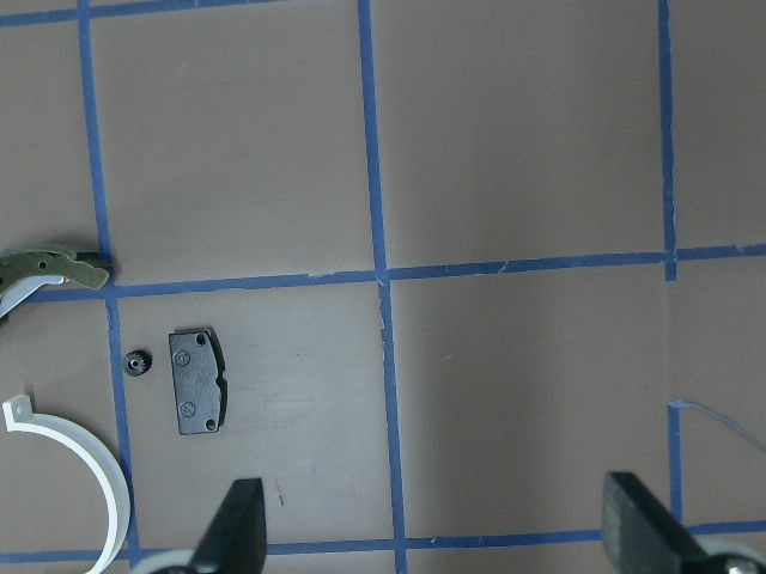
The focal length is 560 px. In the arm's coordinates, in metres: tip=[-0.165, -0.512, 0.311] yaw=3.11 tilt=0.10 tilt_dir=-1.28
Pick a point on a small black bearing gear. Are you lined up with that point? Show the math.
Small black bearing gear: at (137, 361)
Spot straight below the gripper: (415, 347)
Gap right in the image ≈ -0.240 m
Gap up in the image ≈ -0.008 m
Image right, in the arm's axes = (cos(yaw), sin(yaw)) = (cos(3.11), sin(3.11)) = (-1.000, 0.032)
Image up, in the arm's axes = (-sin(yaw), cos(yaw)) = (-0.032, -1.000)
Move = gap right × image right + gap up × image up = -0.240 × (-1.000, 0.032) + (-0.008) × (-0.032, -1.000) = (0.240, 0.000) m
Target = tip + move = (-0.165, -0.512) + (0.240, 0.000) = (0.075, -0.512) m
Distance to move = √(0.240² + 0.000²) = 0.240 m
Lined up (within 0.02 m)? 0.240 ≥ 0.02, so no
